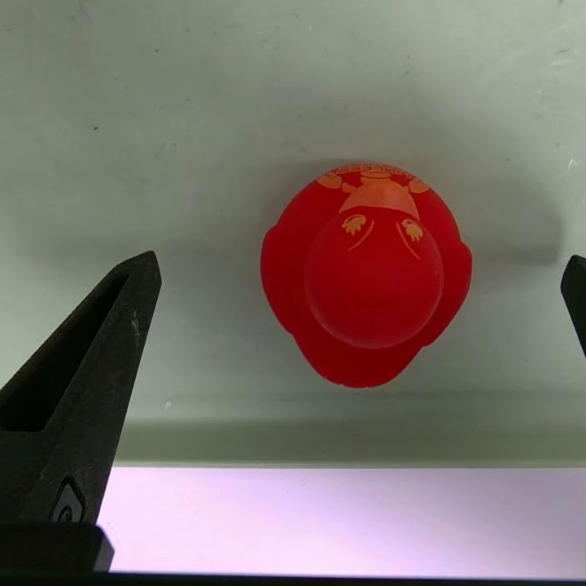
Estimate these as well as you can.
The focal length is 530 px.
[request] 10 cm wide hole, the small red duck pass or not
Reply YES or NO.
[reply] YES
[request] What is the distance between the camera and the small red duck?
[reply] ~8.9 cm
